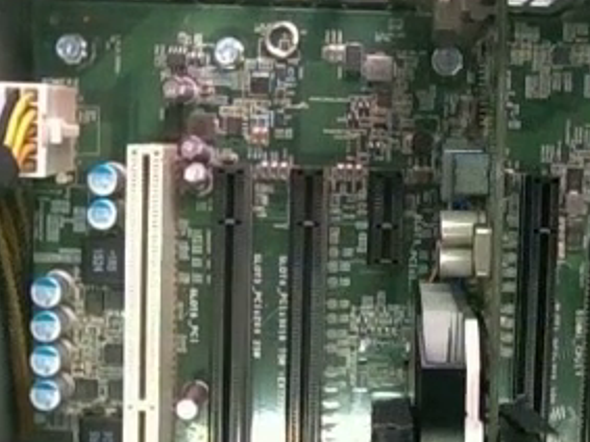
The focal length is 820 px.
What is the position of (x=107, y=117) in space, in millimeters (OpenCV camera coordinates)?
(-49, -28, 227)

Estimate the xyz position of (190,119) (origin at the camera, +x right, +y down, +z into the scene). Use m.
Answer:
(-0.027, -0.027, 0.225)

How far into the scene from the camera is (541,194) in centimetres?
21.1

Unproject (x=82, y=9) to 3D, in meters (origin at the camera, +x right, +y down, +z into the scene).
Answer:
(-0.056, -0.057, 0.226)

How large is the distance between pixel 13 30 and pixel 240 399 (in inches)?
4.58

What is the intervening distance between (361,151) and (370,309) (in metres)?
0.043

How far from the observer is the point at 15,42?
0.230 metres

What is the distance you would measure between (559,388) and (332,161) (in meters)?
0.088

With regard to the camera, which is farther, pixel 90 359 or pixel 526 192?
pixel 90 359

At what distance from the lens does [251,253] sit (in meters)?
0.226

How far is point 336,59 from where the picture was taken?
21.9cm

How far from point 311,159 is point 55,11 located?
0.079 meters

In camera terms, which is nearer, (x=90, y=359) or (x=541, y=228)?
(x=541, y=228)

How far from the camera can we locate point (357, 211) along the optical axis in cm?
22.2

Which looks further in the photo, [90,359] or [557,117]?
[90,359]

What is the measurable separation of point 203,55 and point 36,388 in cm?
9.8

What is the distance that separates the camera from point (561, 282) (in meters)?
0.217

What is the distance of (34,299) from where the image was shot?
0.744 ft

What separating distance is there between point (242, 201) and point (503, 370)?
0.083 meters

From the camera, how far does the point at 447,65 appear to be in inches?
8.45

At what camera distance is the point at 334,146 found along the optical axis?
22.1 cm
